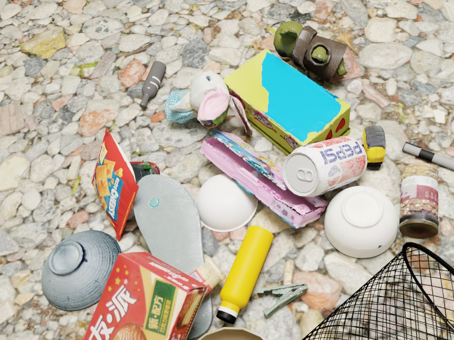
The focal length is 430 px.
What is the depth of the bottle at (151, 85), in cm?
89.5
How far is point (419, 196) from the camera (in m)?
0.64
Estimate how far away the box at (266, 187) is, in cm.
71.9
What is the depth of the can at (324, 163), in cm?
67.8
